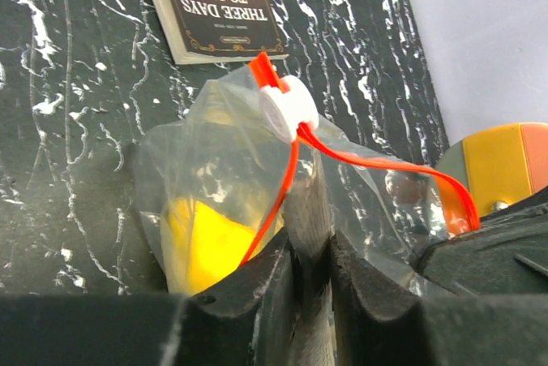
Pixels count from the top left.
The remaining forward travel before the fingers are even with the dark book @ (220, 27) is 28.1 cm.
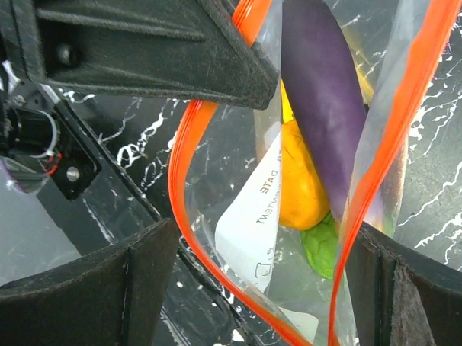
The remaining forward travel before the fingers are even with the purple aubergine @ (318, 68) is 10.3 cm.
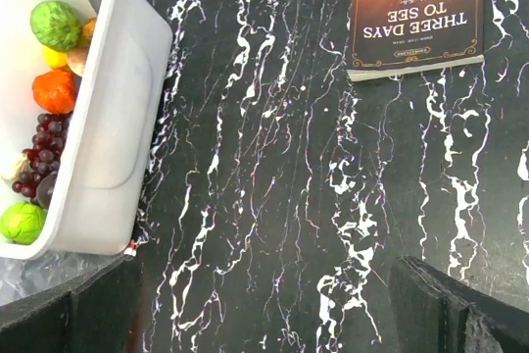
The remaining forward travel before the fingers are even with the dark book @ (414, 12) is 39.6 cm.
